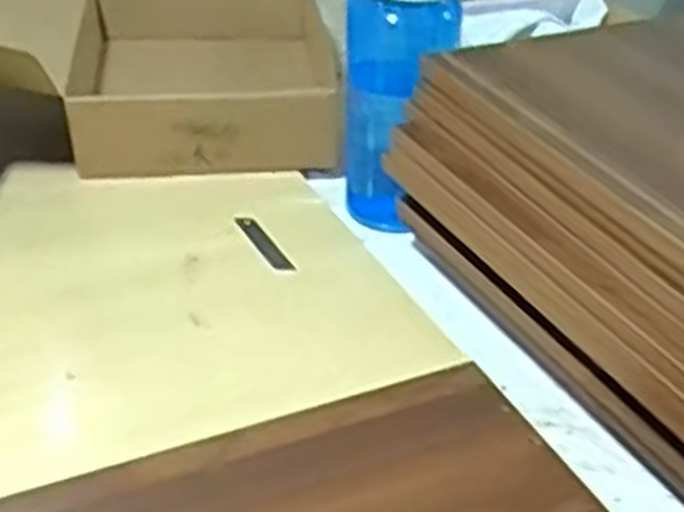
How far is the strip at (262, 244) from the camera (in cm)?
92.5
